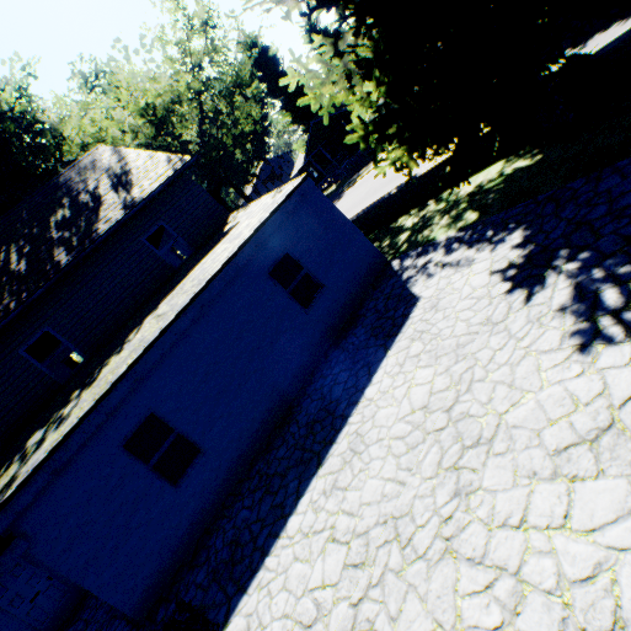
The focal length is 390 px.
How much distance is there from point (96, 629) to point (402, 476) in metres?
8.82

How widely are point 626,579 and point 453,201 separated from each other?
31.9 ft

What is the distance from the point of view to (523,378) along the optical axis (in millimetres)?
4852

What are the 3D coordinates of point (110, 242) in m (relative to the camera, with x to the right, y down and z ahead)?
(-6.94, -2.47, 12.92)

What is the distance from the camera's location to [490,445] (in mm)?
4553

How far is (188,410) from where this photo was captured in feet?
28.4

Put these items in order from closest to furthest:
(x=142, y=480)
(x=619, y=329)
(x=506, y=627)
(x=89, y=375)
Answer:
(x=506, y=627)
(x=619, y=329)
(x=142, y=480)
(x=89, y=375)

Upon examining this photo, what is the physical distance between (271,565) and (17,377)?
984 cm

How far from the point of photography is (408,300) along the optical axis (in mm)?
8717

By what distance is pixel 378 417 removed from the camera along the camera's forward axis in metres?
6.55

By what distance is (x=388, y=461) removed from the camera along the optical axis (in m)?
5.63

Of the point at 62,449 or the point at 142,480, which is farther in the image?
the point at 142,480

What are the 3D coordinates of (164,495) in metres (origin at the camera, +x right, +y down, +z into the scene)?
(-3.13, 3.67, 8.23)

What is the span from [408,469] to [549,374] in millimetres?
2053

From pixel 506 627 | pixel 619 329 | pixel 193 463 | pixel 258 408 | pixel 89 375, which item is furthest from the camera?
pixel 89 375

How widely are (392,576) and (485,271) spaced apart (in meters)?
5.06

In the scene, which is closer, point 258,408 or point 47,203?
point 258,408

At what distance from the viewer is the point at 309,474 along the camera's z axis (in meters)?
6.93

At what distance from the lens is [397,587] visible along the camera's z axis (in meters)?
4.23

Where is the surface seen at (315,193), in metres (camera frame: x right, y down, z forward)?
(-0.01, -3.47, 10.97)

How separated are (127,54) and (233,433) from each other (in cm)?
5057

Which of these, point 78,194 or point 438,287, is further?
point 78,194

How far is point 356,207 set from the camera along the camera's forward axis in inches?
910
